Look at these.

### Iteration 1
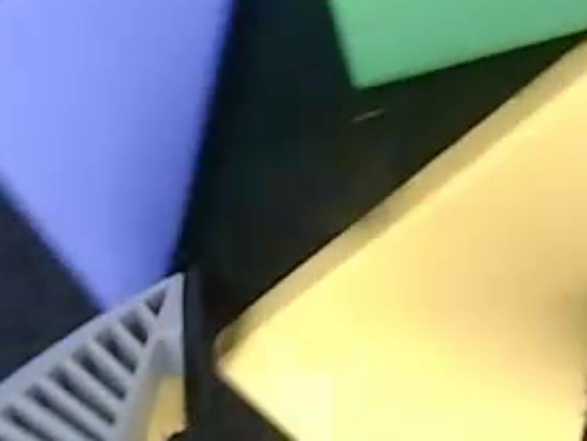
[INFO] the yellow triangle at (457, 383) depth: 13 centimetres
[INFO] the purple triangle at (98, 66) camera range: 10 centimetres

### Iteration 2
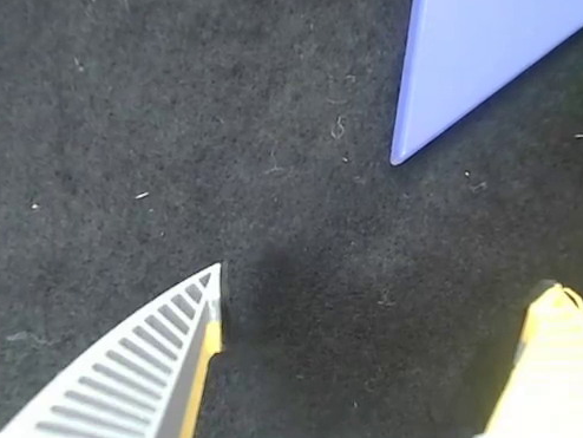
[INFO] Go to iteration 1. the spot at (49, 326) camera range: 12 centimetres
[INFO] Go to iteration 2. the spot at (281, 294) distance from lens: 14 centimetres
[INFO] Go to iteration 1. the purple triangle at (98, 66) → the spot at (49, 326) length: 4 centimetres
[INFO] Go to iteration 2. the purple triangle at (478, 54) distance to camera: 13 centimetres
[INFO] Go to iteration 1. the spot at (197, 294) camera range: 12 centimetres
